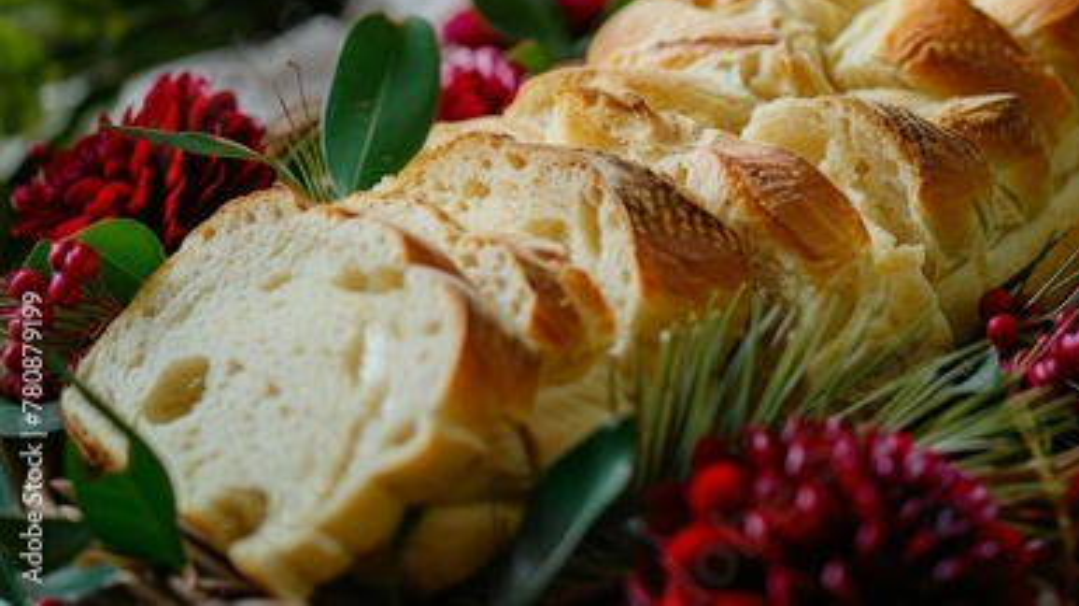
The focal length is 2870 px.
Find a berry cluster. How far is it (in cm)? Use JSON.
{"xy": [1077, 343], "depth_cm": 77.6}
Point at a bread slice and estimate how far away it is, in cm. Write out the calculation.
Location: (589, 223)
Endpoints: (421, 155), (741, 287)
Apparent size = √((741 - 421)² + (287 - 155)²) = 346 px
Physical size ≈ 9.3 cm
Distance = focal length × physical size / apparent size = 2870 × 9.3 / 346 = 77.1 cm
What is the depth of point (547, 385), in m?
0.740
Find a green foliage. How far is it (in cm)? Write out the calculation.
Location: (379, 102)
Endpoints: (348, 194), (413, 18)
Apparent size = √((413 - 348)² + (194 - 18)²) = 188 px
Physical size ≈ 5.7 cm
Distance = focal length × physical size / apparent size = 2870 × 5.7 / 188 = 87.0 cm
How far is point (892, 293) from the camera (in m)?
0.797
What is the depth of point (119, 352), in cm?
77.0
